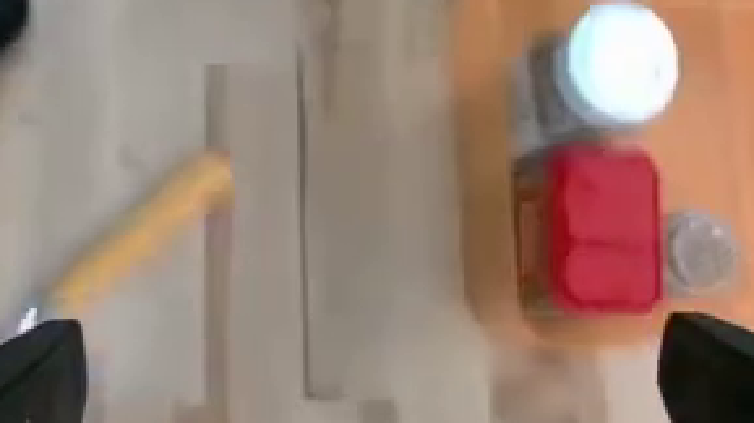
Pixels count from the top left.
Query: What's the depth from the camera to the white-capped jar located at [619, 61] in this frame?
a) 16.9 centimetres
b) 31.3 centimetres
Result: b
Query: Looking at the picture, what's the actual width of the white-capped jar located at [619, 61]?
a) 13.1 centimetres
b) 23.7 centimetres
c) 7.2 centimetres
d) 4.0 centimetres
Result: d
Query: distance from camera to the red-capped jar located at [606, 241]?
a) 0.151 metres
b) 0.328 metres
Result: b
